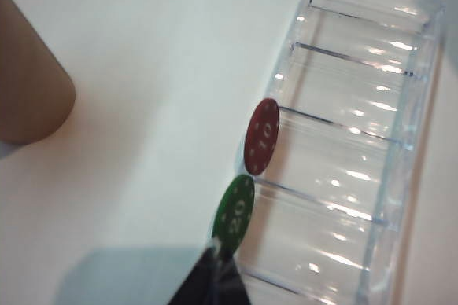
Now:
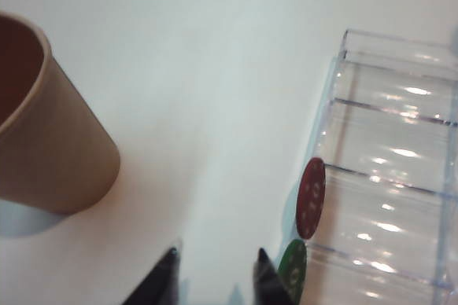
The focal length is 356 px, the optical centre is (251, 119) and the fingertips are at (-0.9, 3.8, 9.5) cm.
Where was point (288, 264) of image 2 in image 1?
[231, 195]
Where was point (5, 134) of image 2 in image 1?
out of view
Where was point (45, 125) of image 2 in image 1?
out of view
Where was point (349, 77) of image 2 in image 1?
[314, 22]
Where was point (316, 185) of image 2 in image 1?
[268, 126]
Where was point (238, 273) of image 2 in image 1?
[188, 205]
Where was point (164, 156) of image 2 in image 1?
[119, 93]
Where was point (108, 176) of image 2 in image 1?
[61, 110]
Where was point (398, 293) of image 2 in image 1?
[339, 227]
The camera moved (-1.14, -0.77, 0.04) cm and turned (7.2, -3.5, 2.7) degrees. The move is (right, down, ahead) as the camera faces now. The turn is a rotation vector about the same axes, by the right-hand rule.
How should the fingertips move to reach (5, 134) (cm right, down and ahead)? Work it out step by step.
Same point in image 1: out of view, so can't triangulate
Depth ≈ 12.4 cm
Right of the camera = (x − centre x) × depth ÷ focal length = (5 − 251) × 12.4 ÷ 356 = -8.6 cm
Down from the camera = (y − centre y) × depth ÷ focal length = (134 − 119) × 12.4 ÷ 356 = 0.5 cm
From the fingertips = (right, down, depth) − fingertips = (-8.6, 0.5, 12.4) − (-0.9, 3.8, 9.5) = (-7.7, -3.3, 2.9) cm
Between the fingers? no
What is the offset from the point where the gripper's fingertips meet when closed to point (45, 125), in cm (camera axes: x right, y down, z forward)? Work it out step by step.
Same point in image 1: out of view, so can't triangulate
Depth ≈ 13.5 cm
Right of the camera = (x − centre x) × depth ÷ focal length = (45 − 251) × 13.5 ÷ 356 = -7.8 cm
Down from the camera = (y − centre y) × depth ÷ focal length = (125 − 119) × 13.5 ÷ 356 = 0.2 cm
From the fingertips = (right, down, depth) − fingertips = (-7.8, 0.2, 13.5) − (-0.9, 3.8, 9.5) = (-6.9, -3.6, 4.0) cm
Between the fingers? no
